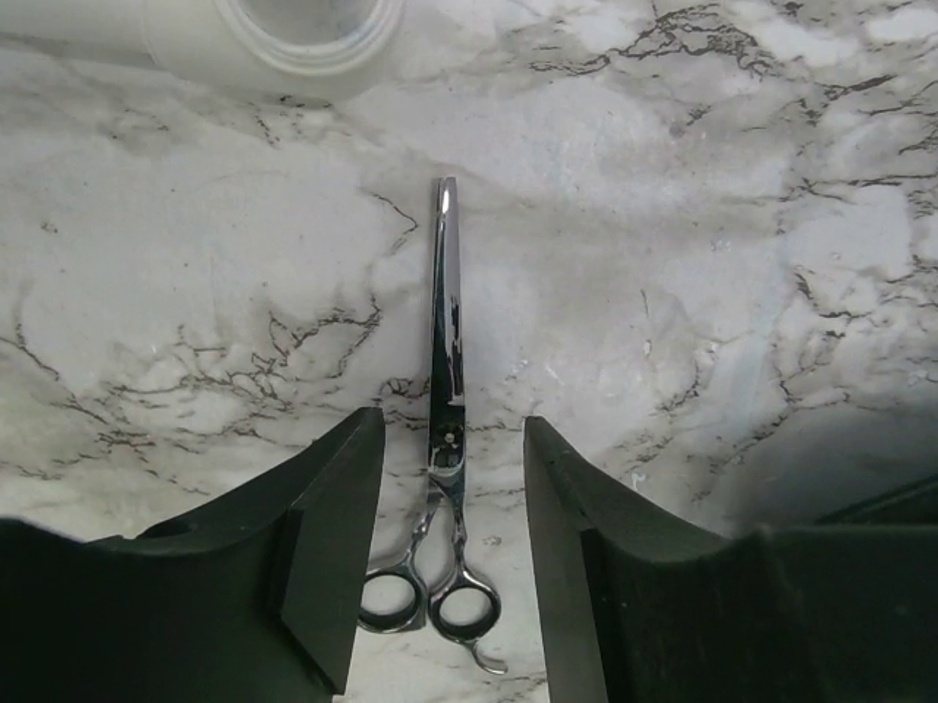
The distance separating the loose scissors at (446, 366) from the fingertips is 1.0 in.
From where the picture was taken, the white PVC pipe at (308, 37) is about 5.5 in away.
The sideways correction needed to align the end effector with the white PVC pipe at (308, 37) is 1.3 in left.
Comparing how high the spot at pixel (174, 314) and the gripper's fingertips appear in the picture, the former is higher.
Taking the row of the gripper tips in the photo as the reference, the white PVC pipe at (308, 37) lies above it.
